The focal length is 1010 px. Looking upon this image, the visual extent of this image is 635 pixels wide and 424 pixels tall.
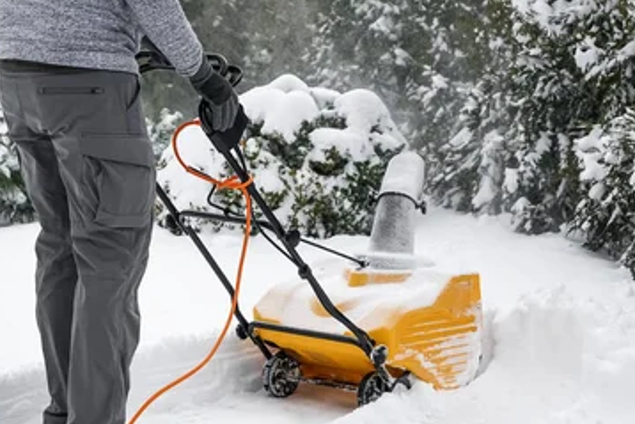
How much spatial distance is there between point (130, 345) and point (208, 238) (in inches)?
135

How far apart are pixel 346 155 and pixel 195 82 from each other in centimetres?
370

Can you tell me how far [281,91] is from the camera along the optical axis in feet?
24.3

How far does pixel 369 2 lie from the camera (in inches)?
414

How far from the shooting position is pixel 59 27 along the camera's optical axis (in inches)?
121

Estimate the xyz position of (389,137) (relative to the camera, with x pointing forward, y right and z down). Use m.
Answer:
(7.19, 0.51, -0.53)

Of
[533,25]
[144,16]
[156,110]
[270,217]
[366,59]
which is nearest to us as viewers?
[144,16]

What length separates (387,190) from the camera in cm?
436

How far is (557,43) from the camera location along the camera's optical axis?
636cm

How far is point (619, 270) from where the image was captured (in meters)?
5.65

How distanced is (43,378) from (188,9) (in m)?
11.3

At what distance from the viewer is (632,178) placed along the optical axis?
5.06 metres

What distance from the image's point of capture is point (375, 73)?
10.3 m

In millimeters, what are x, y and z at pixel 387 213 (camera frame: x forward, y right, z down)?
(4340, 301, 8)

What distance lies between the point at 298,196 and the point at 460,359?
2.89m

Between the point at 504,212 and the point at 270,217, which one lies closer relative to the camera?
the point at 270,217

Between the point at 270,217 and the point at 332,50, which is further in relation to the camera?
the point at 332,50

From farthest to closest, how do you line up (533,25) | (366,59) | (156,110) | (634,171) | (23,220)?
(156,110) > (366,59) > (23,220) > (533,25) > (634,171)

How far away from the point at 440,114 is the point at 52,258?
19.4ft

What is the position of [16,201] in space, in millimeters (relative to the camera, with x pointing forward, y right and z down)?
(7741, -2271, -80)

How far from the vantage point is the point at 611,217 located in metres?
5.75

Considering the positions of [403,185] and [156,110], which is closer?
[403,185]

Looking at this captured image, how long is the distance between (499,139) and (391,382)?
3.66 m
